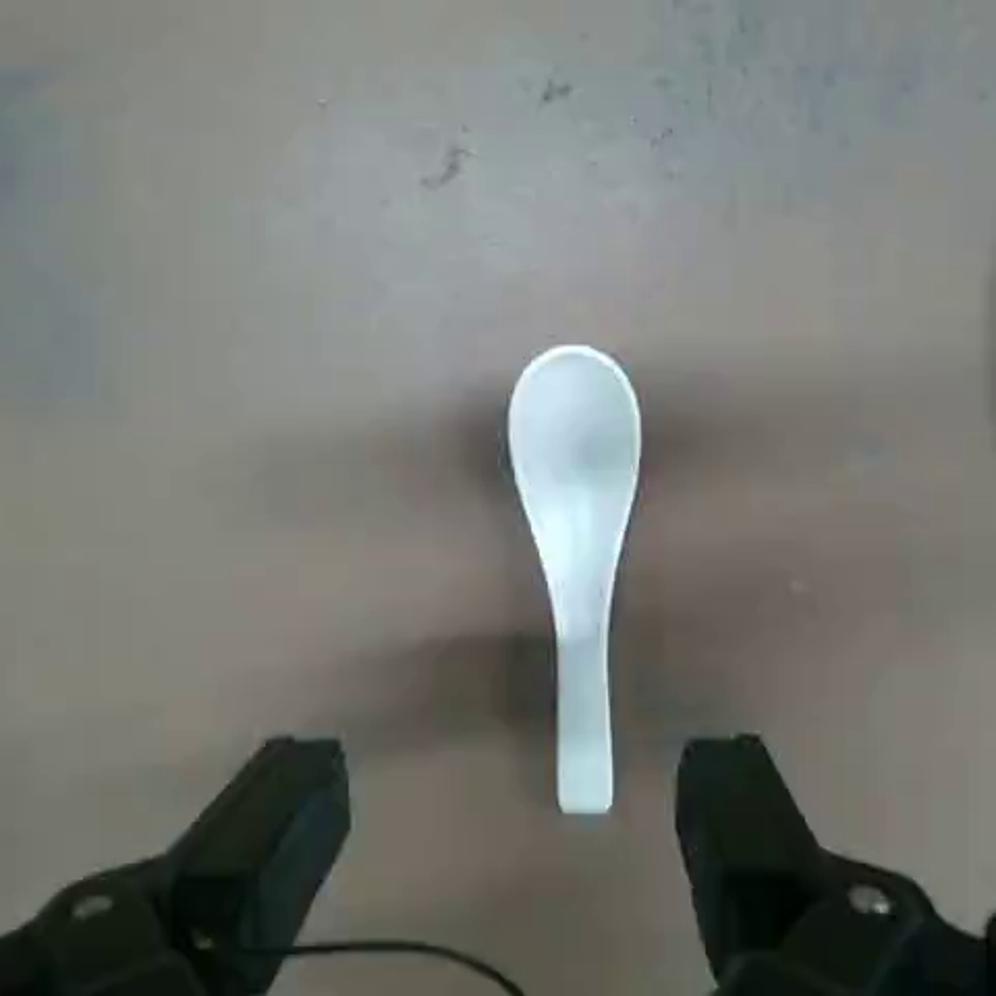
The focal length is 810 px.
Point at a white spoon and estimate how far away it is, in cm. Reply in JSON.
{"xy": [579, 563], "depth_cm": 23.3}
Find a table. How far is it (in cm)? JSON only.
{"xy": [214, 521], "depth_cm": 23.3}
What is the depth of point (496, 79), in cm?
21.0
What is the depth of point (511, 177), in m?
0.215
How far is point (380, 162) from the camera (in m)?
0.214
